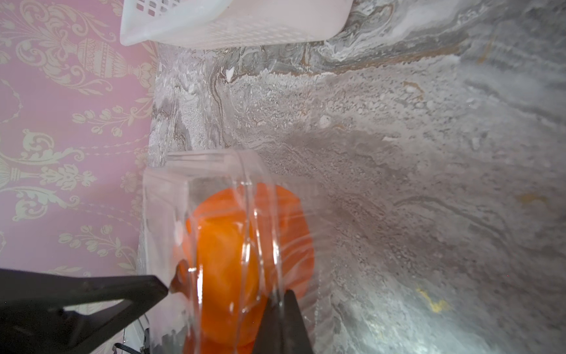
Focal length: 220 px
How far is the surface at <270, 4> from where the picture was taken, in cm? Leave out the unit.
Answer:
11.9
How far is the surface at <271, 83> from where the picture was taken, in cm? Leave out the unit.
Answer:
23.0
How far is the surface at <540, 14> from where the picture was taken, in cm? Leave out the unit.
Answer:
10.1
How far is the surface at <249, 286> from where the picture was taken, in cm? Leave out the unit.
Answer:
9.1
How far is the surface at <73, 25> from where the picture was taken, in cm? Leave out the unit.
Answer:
50.0
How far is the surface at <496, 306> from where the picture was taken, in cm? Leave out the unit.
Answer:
10.3
